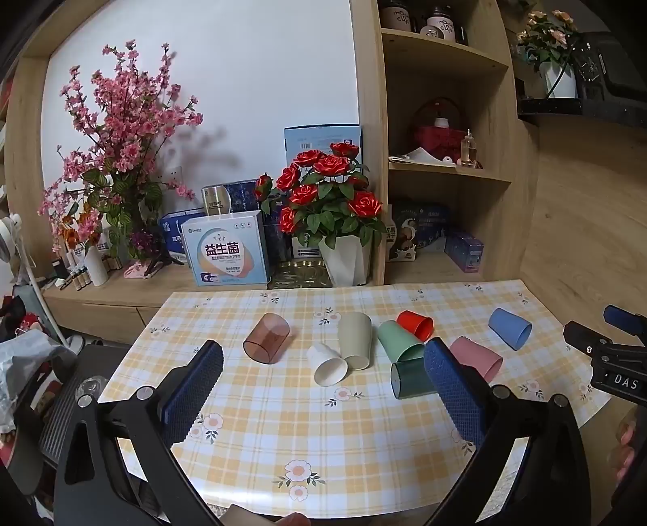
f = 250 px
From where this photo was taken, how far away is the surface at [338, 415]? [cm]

37.2

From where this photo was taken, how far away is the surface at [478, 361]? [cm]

37.2

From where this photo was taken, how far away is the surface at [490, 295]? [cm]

64.8

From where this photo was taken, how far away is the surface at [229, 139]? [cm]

87.8

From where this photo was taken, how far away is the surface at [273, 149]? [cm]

90.3

